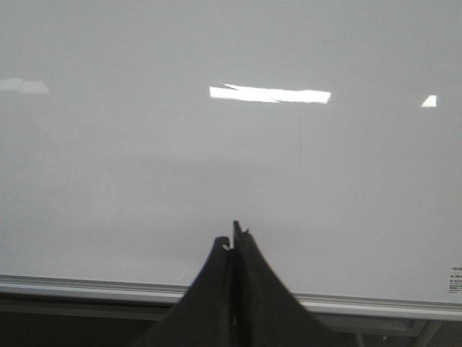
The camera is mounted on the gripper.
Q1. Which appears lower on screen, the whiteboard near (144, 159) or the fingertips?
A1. In the shot, the fingertips appear lower than the whiteboard near (144, 159).

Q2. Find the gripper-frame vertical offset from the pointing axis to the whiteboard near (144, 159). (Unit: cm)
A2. It's 4.7 cm down in the gripper's frame.

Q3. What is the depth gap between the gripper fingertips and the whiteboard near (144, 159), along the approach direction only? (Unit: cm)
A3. 23.2 cm along the approach axis.

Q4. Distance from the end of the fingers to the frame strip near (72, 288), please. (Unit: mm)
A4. About 314 mm.

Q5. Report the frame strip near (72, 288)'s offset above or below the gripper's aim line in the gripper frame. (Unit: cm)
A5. You'd move 17.6 cm down.

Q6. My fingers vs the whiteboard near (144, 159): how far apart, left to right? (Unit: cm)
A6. I'd say 8.8 cm to the left.

